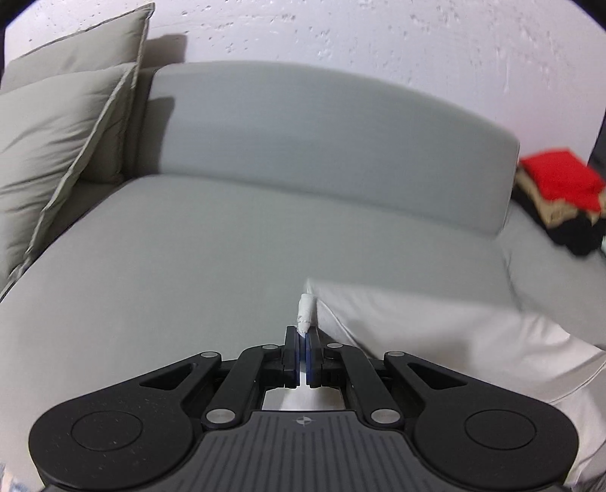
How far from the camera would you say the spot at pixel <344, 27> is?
Approx. 43.4 cm

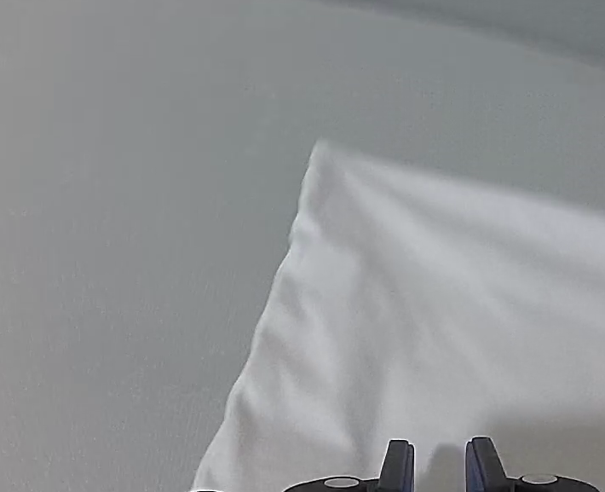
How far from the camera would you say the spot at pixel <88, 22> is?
Approx. 49.7 cm

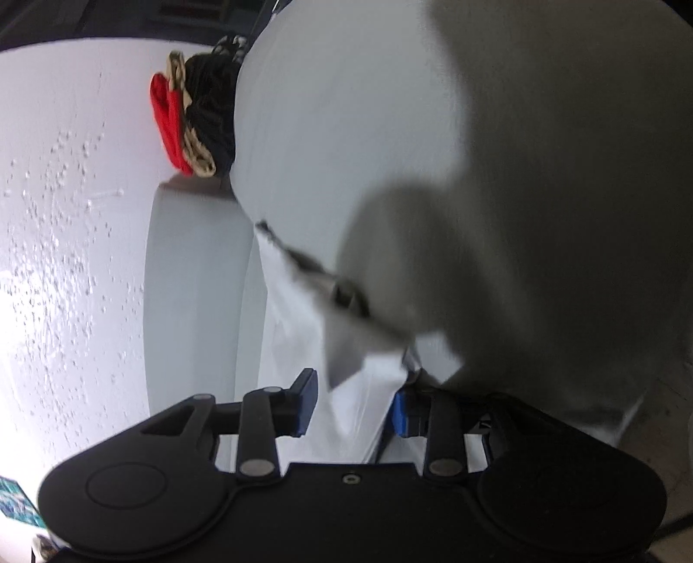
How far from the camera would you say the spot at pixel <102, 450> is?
Approx. 4.9 cm

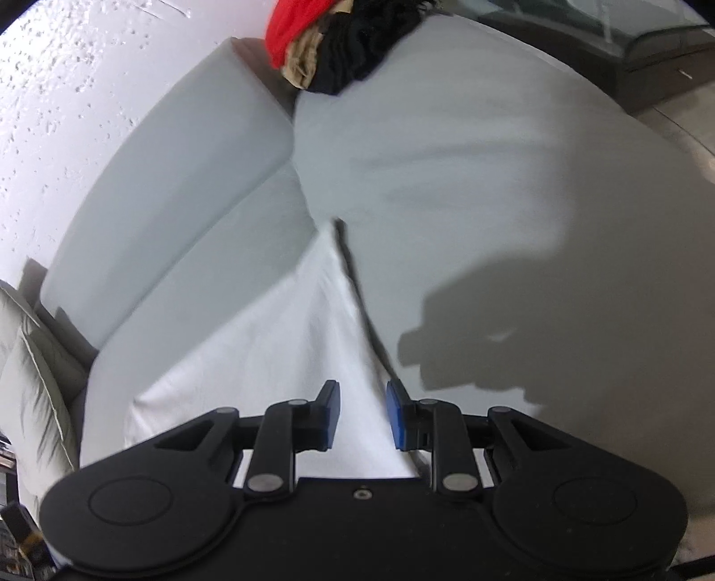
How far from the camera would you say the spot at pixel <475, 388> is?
Approx. 16.5 cm

